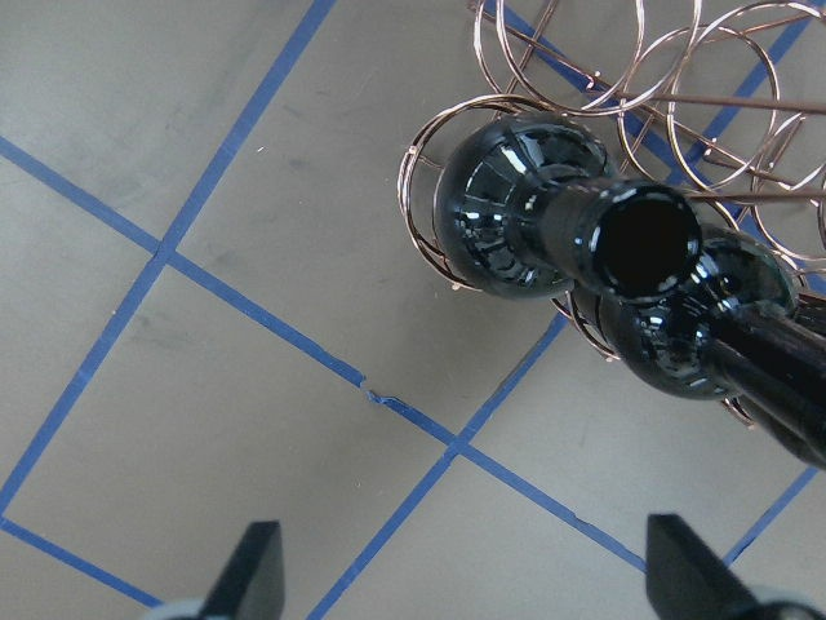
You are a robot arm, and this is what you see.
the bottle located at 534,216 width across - 7.5cm
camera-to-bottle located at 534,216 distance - 23.2cm
